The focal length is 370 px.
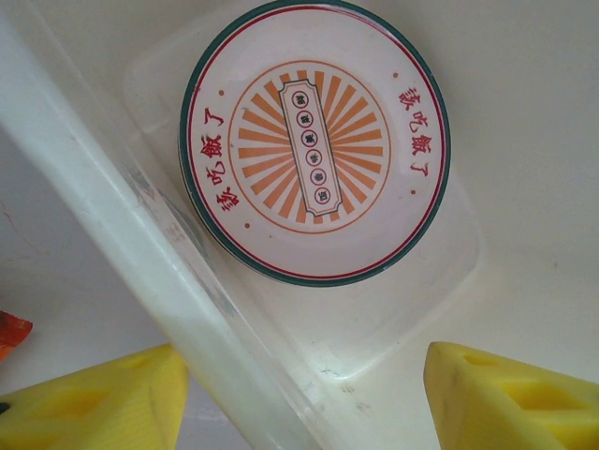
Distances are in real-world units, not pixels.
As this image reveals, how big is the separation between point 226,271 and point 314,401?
121 millimetres

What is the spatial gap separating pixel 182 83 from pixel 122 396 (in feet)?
0.735

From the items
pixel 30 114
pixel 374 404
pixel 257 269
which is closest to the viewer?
pixel 30 114

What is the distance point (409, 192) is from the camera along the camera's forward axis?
25.8 centimetres

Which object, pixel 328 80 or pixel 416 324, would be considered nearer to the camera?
pixel 328 80

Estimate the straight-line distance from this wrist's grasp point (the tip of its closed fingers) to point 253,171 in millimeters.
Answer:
157

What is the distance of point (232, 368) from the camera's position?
0.284ft

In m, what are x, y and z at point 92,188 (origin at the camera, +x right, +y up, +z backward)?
(-0.044, 0.007, -0.077)

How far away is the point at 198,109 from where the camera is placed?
213 millimetres

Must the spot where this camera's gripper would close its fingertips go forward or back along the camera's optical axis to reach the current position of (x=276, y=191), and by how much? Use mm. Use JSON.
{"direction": "forward", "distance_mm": 143}

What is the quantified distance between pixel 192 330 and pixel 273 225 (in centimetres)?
15.3

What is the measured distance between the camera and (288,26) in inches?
8.93

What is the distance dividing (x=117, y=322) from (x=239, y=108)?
0.159m

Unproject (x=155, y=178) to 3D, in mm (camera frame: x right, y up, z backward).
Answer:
(-95, 30, -243)

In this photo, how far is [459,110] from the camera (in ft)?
0.869

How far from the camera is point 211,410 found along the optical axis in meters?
0.259

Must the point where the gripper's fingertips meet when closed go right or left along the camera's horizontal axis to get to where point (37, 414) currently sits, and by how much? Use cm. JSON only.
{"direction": "left", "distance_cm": 4.6}

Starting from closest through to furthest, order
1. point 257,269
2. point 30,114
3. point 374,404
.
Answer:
point 30,114 < point 257,269 < point 374,404

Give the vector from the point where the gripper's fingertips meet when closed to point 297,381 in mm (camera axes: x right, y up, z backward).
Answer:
(-4, -82, -182)

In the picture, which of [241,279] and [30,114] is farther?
[241,279]

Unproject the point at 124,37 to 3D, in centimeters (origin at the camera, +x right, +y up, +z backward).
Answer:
(-11.4, 12.1, -23.5)

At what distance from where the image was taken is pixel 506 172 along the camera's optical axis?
269 mm

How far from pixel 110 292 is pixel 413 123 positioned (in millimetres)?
234

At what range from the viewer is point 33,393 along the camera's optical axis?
0.221 feet

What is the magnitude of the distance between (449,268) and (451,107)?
0.426ft

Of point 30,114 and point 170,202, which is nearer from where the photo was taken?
point 30,114

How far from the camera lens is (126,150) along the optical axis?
23.8 cm
